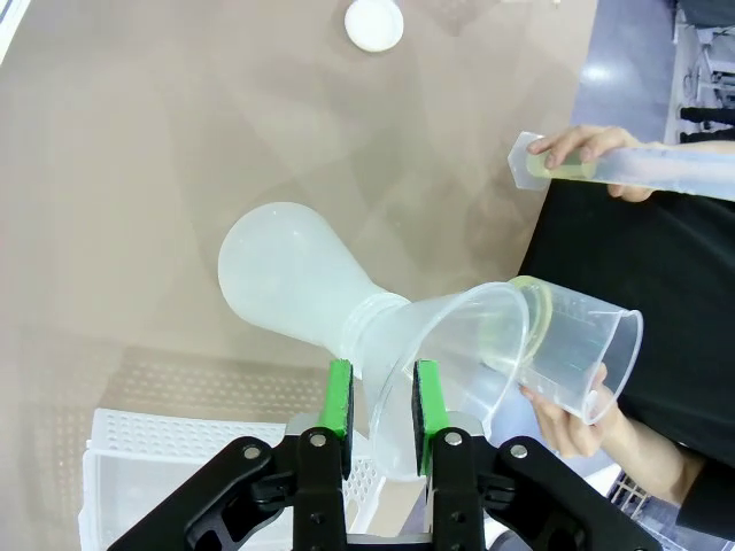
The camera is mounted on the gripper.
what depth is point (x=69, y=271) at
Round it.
0.25 m
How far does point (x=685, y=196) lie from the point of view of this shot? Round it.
0.39 m
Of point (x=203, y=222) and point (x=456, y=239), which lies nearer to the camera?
point (x=203, y=222)
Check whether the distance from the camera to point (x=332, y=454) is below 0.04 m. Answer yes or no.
no
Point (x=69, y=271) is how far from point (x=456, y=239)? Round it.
0.38 m
